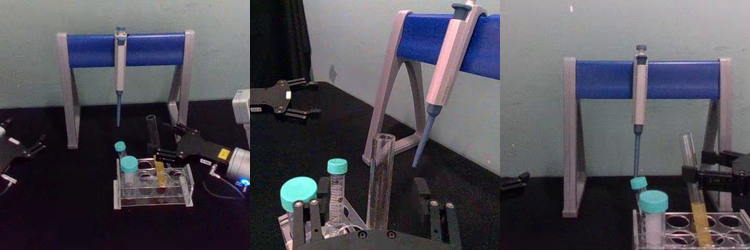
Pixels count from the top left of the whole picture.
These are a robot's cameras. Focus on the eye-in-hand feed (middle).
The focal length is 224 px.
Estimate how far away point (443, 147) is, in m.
0.480
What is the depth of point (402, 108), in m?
0.581
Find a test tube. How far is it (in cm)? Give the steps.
Pixel: (380, 177)
Endpoints: (369, 181), (391, 182)
Apparent size = sqrt((391 - 369)^2 + (182 - 181)^2) = 22 px
Real size: about 1.8 cm
Depth = focal length * real size / apparent size = 224 * 1.8 / 22 = 18.3 cm
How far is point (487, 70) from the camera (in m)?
0.250
